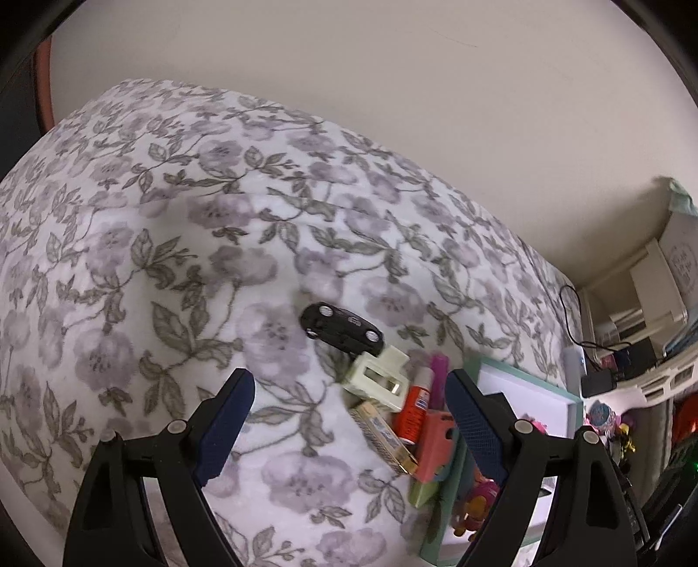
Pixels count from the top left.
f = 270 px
Question: the depth at the spot at pixel <218, 349>?
(a) 0.203 m (b) 0.140 m (c) 0.293 m
Answer: a

Question: So how far away from us is the spot at pixel <388, 169> in this picture?
(a) 0.383 m (b) 0.760 m
Answer: a

Question: From the camera, how far is the spot at pixel <260, 470>?
(a) 0.173 m (b) 0.085 m (c) 0.021 m (d) 0.042 m
Answer: a

Question: I wonder if the spot at pixel <183, 213> is further away from the camera than the spot at pixel <263, 438>.
(a) No (b) Yes
Answer: b

